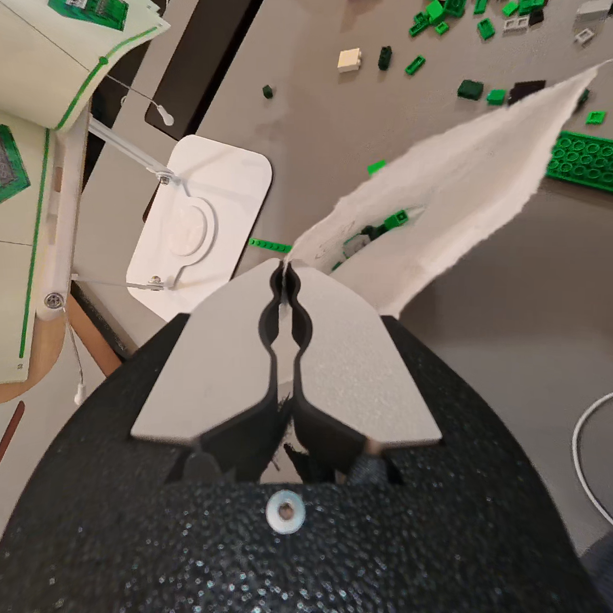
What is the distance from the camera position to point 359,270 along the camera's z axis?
129mm

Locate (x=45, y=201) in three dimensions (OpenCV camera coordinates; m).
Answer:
(-0.195, -0.079, 0.223)

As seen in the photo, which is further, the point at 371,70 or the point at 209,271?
the point at 209,271

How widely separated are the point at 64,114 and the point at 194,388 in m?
0.23

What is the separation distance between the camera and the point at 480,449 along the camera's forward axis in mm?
67

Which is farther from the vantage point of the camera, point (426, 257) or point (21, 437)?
point (21, 437)

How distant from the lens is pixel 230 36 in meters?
0.38

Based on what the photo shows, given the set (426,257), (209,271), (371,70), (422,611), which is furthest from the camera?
(209,271)

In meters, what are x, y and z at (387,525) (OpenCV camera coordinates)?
(0.012, 0.032, 0.052)

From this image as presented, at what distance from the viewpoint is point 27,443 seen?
43.9 centimetres

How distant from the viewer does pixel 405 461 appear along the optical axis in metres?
0.06

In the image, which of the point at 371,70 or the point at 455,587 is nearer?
the point at 455,587

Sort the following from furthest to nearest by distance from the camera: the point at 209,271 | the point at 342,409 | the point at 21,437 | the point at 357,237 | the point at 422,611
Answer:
the point at 21,437
the point at 209,271
the point at 357,237
the point at 342,409
the point at 422,611

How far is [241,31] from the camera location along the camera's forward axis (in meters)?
0.38

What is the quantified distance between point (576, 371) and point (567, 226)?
10.1 centimetres

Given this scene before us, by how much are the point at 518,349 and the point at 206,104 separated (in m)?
0.44

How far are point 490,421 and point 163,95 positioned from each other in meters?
0.54

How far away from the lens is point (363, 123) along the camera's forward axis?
30.6 centimetres

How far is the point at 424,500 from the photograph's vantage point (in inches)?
2.16

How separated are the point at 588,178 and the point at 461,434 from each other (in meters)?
0.26

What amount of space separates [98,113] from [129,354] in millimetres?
1898

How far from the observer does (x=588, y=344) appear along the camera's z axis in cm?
23.7

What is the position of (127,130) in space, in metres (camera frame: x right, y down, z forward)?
(-0.271, -0.266, 0.454)
